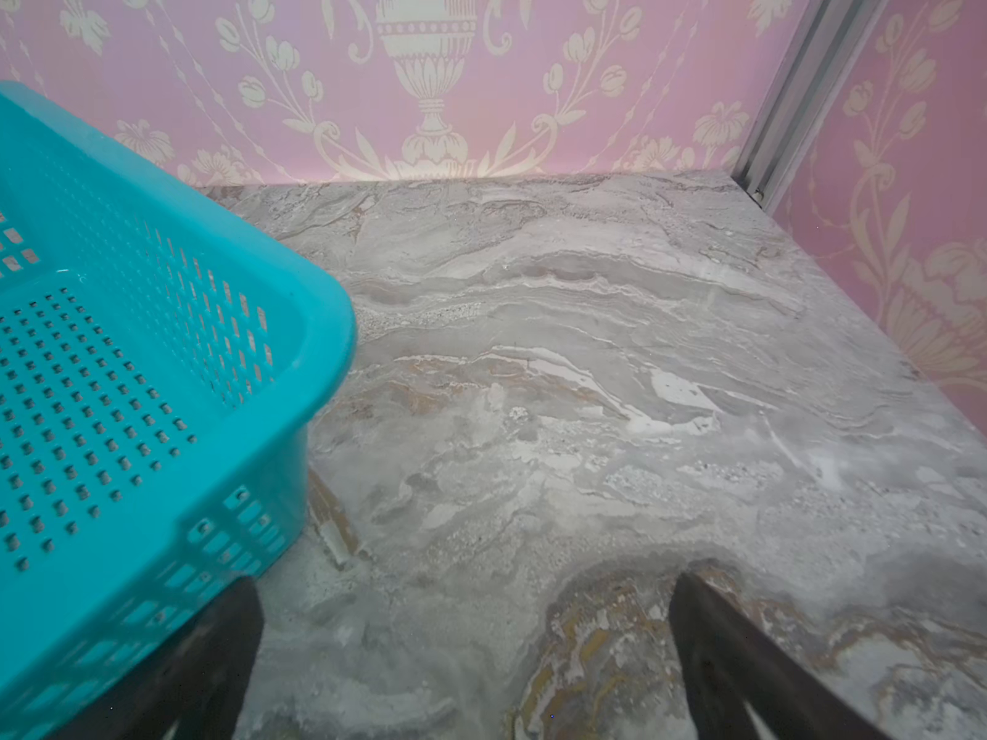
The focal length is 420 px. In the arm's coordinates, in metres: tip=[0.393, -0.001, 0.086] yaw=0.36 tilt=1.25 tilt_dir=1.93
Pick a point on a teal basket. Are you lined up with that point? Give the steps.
Teal basket: at (110, 350)
Spot straight below the gripper: (462, 670)
Gap right in the image ≈ -0.209 m
Gap up in the image ≈ 0.150 m
Image right, in the arm's axes = (cos(yaw), sin(yaw)) = (cos(0.36), sin(0.36)) = (0.936, 0.352)
Image up, in the arm's axes = (-sin(yaw), cos(yaw)) = (-0.352, 0.936)
Move = gap right × image right + gap up × image up = -0.209 × (0.936, 0.352) + 0.150 × (-0.352, 0.936) = (-0.248, 0.067) m
New position = tip + move = (0.393, -0.001) + (-0.248, 0.067) = (0.145, 0.066) m
Distance to move = √((-0.248)² + 0.067²) = 0.257 m
Lined up (within 0.02 m)? 0.257 ≥ 0.02, so no
